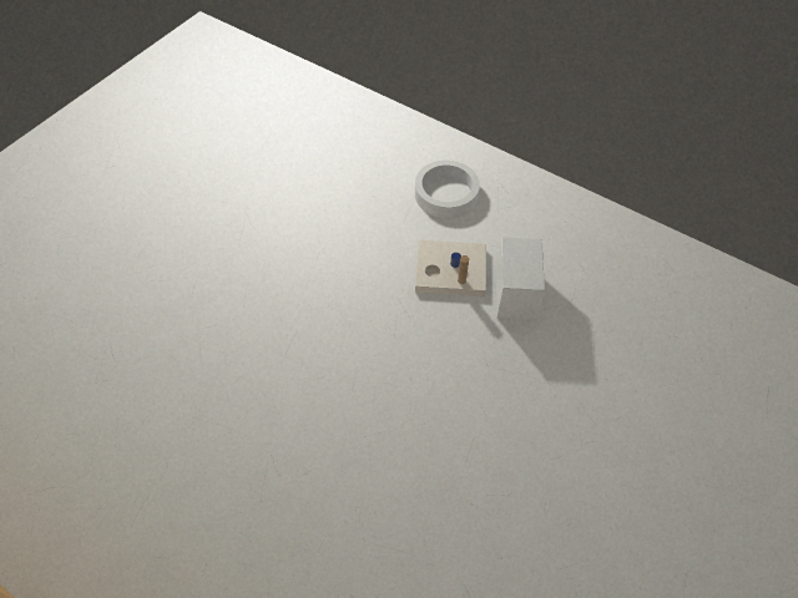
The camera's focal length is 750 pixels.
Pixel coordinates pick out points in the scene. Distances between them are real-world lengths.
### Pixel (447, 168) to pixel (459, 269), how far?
21.6 centimeters

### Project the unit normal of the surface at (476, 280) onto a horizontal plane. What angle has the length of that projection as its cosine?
90°

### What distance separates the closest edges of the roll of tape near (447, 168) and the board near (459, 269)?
5.6 centimeters

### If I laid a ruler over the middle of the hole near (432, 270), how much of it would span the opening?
2.2 centimeters

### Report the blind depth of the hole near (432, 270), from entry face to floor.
0.9 centimeters

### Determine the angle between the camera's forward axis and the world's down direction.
35°

